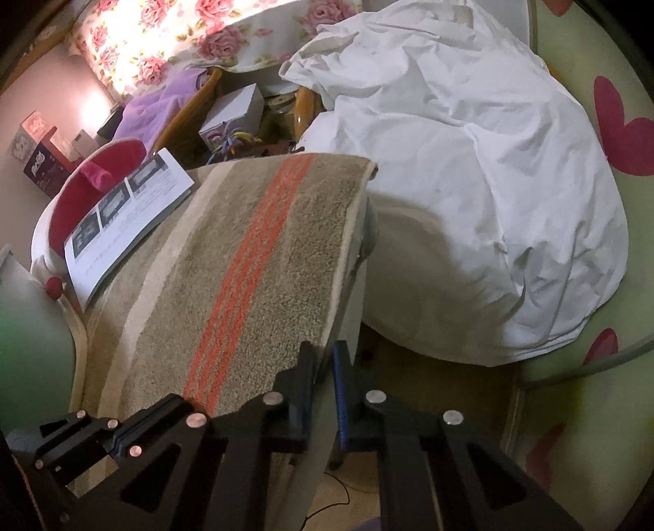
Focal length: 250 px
<question>the surface at x=245, y=421 or the surface at x=227, y=181 nearer to camera
(a) the surface at x=245, y=421
(b) the surface at x=227, y=181</question>
<answer>a</answer>
<question>When you look at this photo, can you tell me which of the two, the surface at x=372, y=361 or the surface at x=334, y=74, is positioned farther away from the camera that took it?
(a) the surface at x=334, y=74
(b) the surface at x=372, y=361</question>
<answer>b</answer>
<question>Say which is nearer to the lens: the surface at x=195, y=112 or the surface at x=299, y=112.
(a) the surface at x=299, y=112
(b) the surface at x=195, y=112</question>
<answer>a</answer>
<question>Depth to the surface at x=517, y=378, please.
(a) 0.525 metres
(b) 0.287 metres</question>
<answer>a</answer>
<question>The surface at x=245, y=421 is how far from the surface at x=334, y=74?
(a) 0.503 metres
(b) 1.724 metres
(c) 0.931 metres
(d) 3.191 metres</question>
<answer>a</answer>
